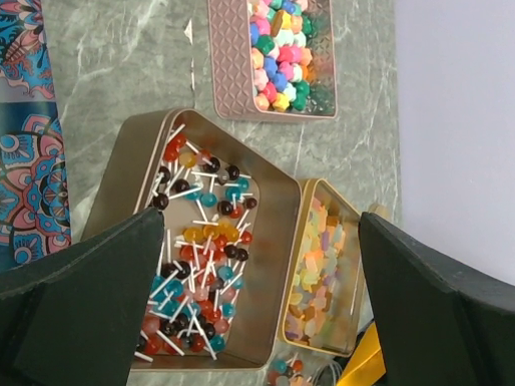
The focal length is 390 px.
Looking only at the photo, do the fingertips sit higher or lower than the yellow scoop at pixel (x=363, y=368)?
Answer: higher
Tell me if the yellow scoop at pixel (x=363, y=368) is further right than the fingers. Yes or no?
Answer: yes
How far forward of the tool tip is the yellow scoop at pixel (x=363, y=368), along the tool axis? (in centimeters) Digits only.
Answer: 3.1
